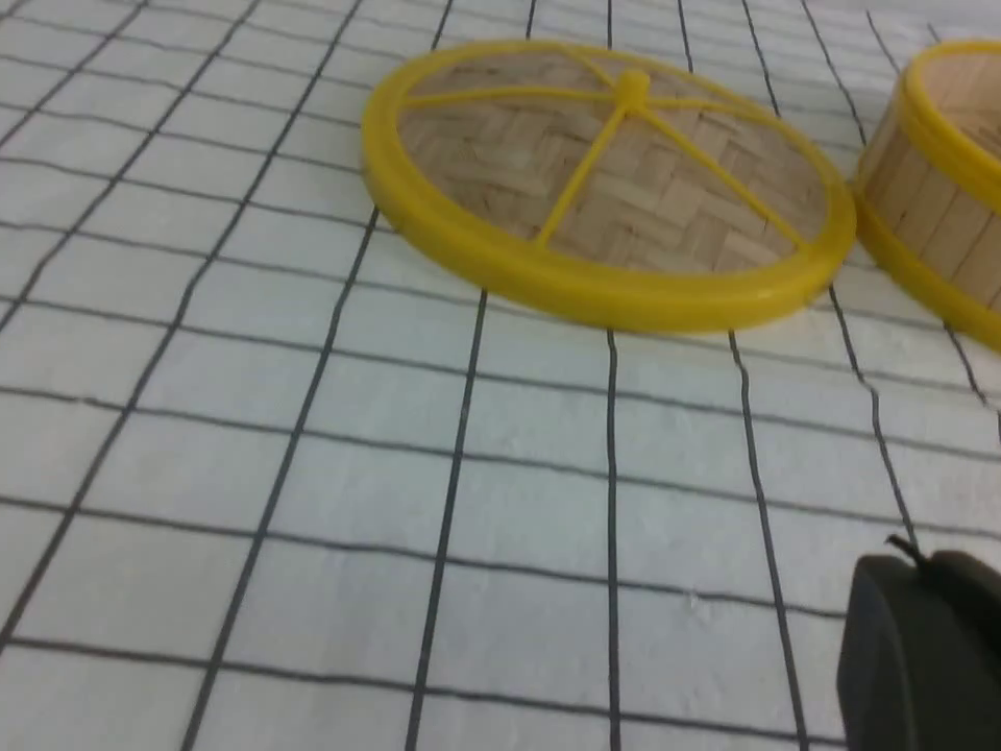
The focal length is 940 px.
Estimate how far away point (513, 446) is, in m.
0.289
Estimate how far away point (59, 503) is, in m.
0.244
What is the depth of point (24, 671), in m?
0.210
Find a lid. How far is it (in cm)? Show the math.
Pixel: (604, 198)
Edge pixels: (362, 132), (851, 246)
Span in pixels = √((851 - 362)² + (246 - 132)²) = 502 px
Physical span ≈ 20.9 cm
Depth = focal length × physical span / span in pixels = 940 × 20.9 / 502 = 39.1 cm
